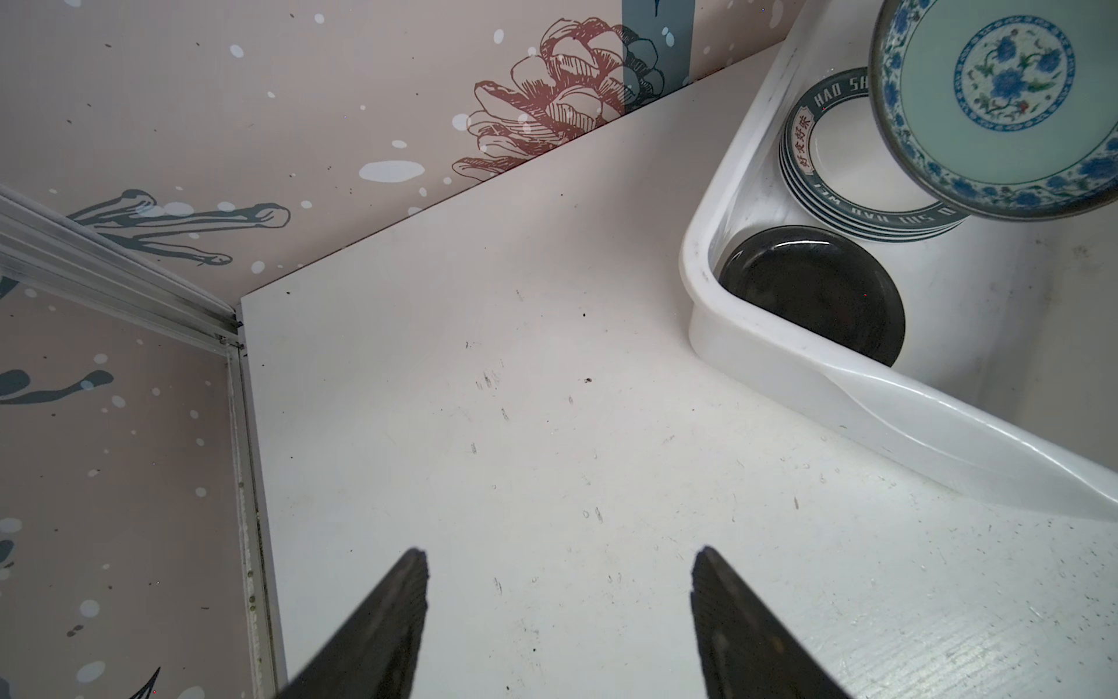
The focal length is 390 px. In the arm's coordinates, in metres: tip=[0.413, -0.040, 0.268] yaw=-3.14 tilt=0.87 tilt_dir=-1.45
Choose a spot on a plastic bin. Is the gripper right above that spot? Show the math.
Plastic bin: pixel (907, 411)
Spot straight below the gripper: (595, 532)
Gap right in the picture ≈ 0.171 m
Gap up in the picture ≈ 0.058 m
Picture right, in the arm's axes = (cos(yaw), sin(yaw)) = (cos(-3.14), sin(-3.14)) = (-1.000, -0.002)
Picture up, in the arm's axes = (-sin(yaw), cos(yaw)) = (0.002, -1.000)
Move = gap right × picture right + gap up × picture up = 0.171 × (-1.000, -0.002) + 0.058 × (0.002, -1.000) = (-0.171, -0.058) m
Goal = tip + move = (0.413, -0.040) + (-0.171, -0.058) = (0.242, -0.098) m
Distance to move = √((-0.171)² + (-0.058)²) = 0.181 m
Lined up (within 0.02 m)? 0.181 ≥ 0.02, so no
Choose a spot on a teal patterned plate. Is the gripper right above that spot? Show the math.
Teal patterned plate: pixel (997, 102)
Spot straight below the gripper: (595, 532)
Gap right in the picture ≈ 0.273 m
Gap up in the picture ≈ 0.238 m
Picture right, in the arm's axes = (cos(yaw), sin(yaw)) = (cos(-3.14), sin(-3.14)) = (-1.000, -0.002)
Picture up, in the arm's axes = (-sin(yaw), cos(yaw)) = (0.002, -1.000)
Move = gap right × picture right + gap up × picture up = 0.273 × (-1.000, -0.002) + 0.238 × (0.002, -1.000) = (-0.273, -0.239) m
Goal = tip + move = (0.413, -0.040) + (-0.273, -0.239) = (0.140, -0.279) m
Distance to move = √((-0.273)² + (-0.239)²) = 0.363 m
Lined up (within 0.02 m)? 0.363 ≥ 0.02, so no
